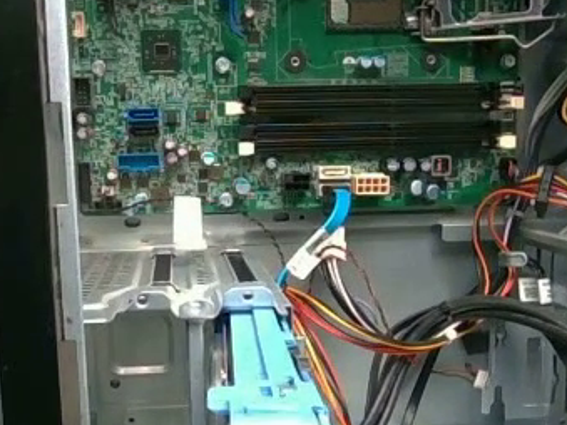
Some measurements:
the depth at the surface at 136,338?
15.1 in.
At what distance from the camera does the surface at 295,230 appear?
15.1 in.
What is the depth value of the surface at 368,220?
15.5 in.
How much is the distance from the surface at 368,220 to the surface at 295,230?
1.7 in.
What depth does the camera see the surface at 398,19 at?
14.6 in.
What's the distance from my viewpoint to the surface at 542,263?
14.3 in.
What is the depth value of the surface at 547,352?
14.2 in.
